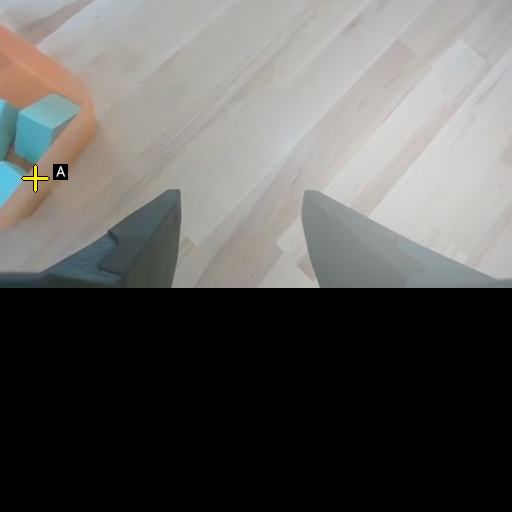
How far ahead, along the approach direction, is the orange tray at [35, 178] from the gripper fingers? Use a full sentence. The forward distance from the fingertips along the gripper's pointing direction to the orange tray at [35, 178] is 0.113 m.
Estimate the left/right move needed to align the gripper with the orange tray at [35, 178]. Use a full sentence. With respect to the gripper tips, the lateral displacement of the orange tray at [35, 178] is 0.133 m left.
